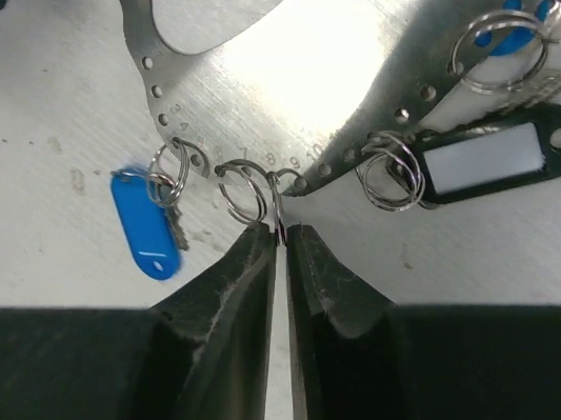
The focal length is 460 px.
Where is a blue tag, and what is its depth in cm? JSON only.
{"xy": [144, 221], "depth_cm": 17.6}
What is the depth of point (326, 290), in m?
0.087
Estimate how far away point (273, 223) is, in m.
0.162
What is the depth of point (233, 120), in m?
0.151
